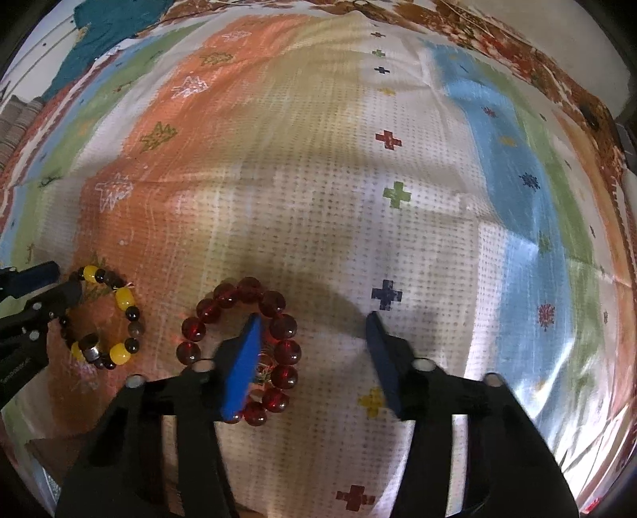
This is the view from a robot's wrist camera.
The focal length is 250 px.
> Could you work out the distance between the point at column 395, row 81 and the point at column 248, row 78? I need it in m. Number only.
0.14
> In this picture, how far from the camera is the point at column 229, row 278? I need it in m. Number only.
0.13
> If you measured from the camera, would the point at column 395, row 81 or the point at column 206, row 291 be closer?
point at column 206, row 291
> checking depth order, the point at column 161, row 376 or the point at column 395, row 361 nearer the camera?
point at column 395, row 361
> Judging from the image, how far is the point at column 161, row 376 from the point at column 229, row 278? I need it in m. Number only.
0.07
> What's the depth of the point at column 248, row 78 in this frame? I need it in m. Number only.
0.18
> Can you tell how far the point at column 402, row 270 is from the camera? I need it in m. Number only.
0.13
